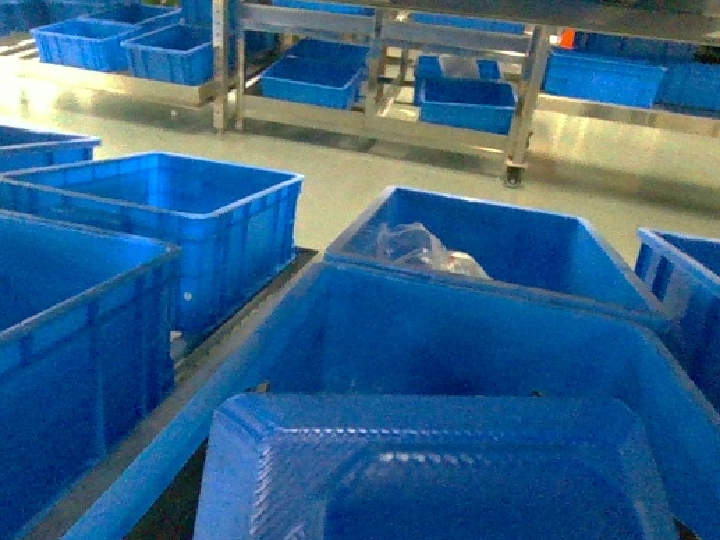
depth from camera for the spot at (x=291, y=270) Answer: Roughly 1007 millimeters
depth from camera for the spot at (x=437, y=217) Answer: Roughly 1003 millimeters
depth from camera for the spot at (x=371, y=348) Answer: Roughly 587 millimeters
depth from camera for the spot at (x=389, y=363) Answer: Roughly 588 millimeters
